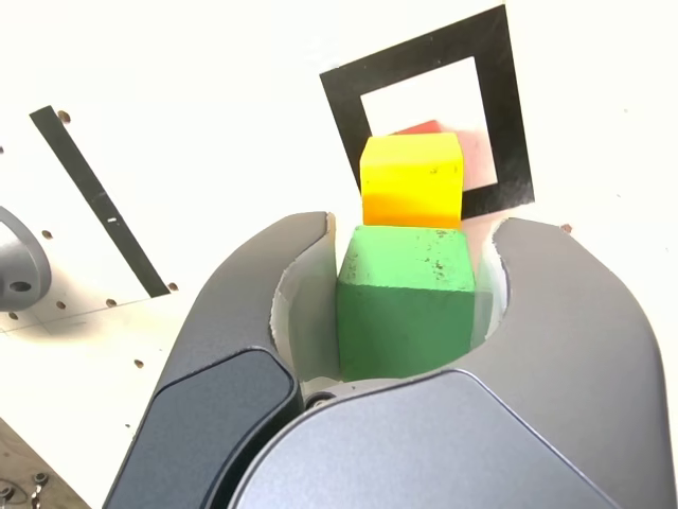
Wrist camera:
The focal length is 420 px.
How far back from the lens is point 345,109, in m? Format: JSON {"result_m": 0.232}
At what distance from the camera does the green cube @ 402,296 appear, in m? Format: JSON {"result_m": 0.110}
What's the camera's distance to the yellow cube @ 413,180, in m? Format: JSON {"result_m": 0.162}
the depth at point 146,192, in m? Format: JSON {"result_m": 0.281}
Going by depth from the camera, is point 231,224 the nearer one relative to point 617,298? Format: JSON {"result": false}
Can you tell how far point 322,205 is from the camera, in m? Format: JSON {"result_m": 0.263}
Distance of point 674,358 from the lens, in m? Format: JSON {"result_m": 0.276}
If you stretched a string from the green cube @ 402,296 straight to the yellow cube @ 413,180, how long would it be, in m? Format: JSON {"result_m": 0.067}
